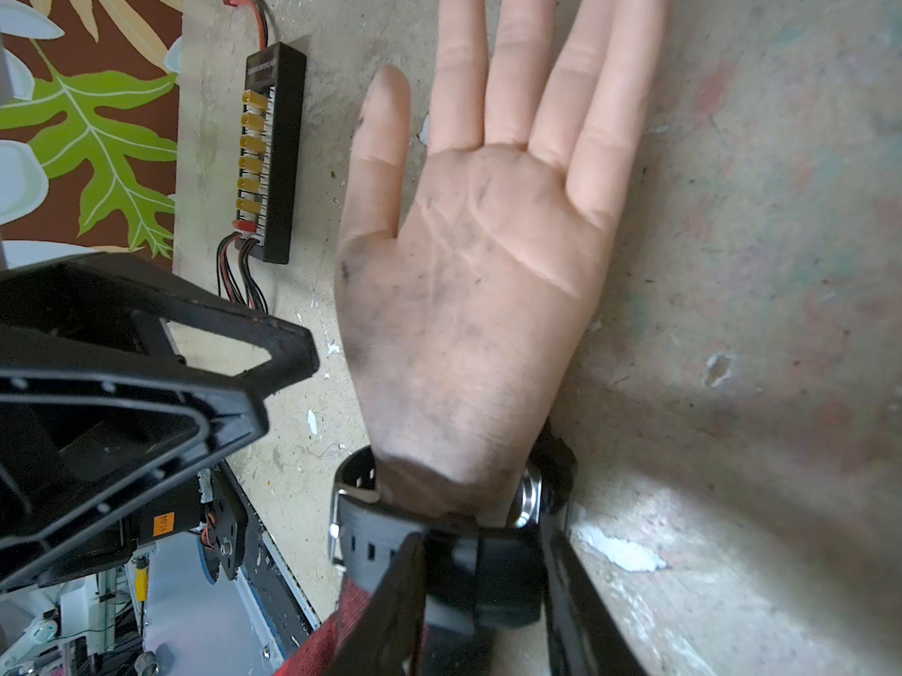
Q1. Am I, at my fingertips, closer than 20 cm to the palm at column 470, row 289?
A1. Yes.

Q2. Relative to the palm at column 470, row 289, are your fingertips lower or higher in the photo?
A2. Lower.

